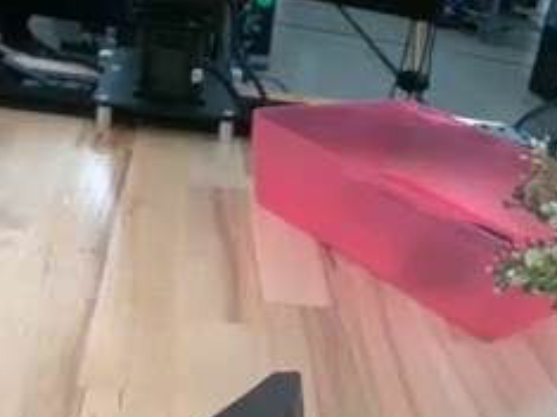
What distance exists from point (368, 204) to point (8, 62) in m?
0.383

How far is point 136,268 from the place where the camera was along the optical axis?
0.478 meters

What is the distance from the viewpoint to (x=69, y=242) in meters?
0.495

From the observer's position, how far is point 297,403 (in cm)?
9.9

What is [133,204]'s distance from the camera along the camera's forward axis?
0.563 meters

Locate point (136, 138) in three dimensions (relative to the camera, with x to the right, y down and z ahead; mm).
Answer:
(-120, -59, 689)

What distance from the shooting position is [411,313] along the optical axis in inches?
18.47

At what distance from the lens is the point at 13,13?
106.8 centimetres

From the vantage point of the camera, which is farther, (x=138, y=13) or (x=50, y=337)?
(x=138, y=13)

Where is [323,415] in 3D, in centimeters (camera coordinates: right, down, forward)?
(2.2, 10.0, 36.4)

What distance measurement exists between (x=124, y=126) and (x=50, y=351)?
35.9 centimetres

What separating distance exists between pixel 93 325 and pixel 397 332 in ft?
0.555

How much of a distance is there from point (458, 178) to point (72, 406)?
1.390 feet

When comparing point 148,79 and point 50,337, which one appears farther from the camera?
point 148,79

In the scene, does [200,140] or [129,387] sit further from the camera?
[200,140]

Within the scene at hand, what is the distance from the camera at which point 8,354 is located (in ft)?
1.245

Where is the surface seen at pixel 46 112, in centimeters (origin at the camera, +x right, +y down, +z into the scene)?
(-20.2, -8.3, 71.8)

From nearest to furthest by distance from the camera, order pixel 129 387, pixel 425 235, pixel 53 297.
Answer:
pixel 129 387 → pixel 53 297 → pixel 425 235

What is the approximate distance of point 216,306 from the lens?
44.8 centimetres

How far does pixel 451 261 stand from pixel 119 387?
0.208 m

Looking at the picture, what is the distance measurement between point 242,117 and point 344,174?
0.765 feet

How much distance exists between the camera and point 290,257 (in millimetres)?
521

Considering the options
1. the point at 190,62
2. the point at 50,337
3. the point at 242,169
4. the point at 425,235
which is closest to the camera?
the point at 50,337
